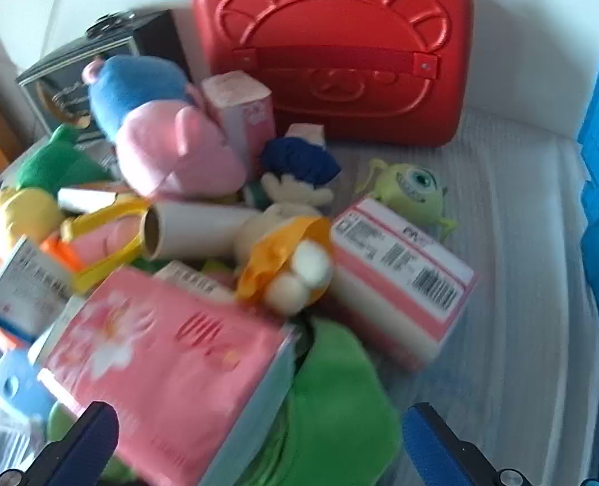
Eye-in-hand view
The estimated depth of the pink tissue pack located at (167, 375) from the camera is 0.126 meters.
The camera depth at the point at (85, 144) is 0.475 meters.
In camera coordinates, the point at (155, 437) has a depth of 0.108 meters.
The point at (207, 400) lies at roughly 0.118 meters from the camera.
The estimated distance from the point at (85, 144) to the pink tissue pack located at (167, 375) is 0.507 meters.
Between the point at (406, 79) and the point at (339, 386), the one that lies farther from the camera is the point at (406, 79).
The 3D distance between the point at (503, 386) and the point at (155, 437) comes to 0.231 meters.
